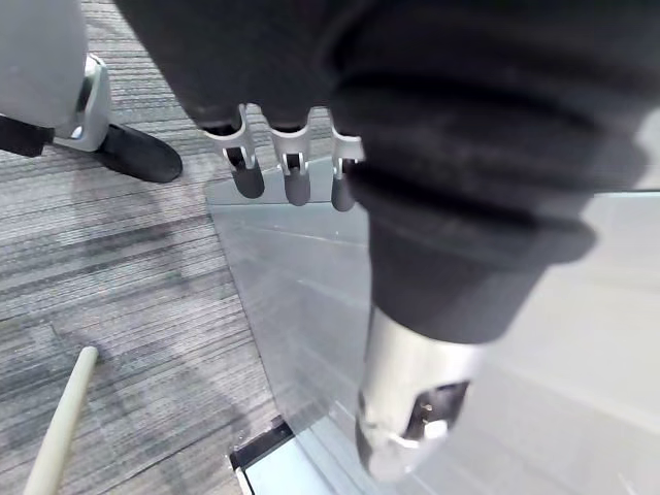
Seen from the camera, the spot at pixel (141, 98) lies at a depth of 0.49 m.
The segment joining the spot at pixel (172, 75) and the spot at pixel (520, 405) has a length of 0.15 m.
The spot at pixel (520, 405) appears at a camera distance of 0.12 m.
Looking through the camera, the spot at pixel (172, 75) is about 0.07 m away.
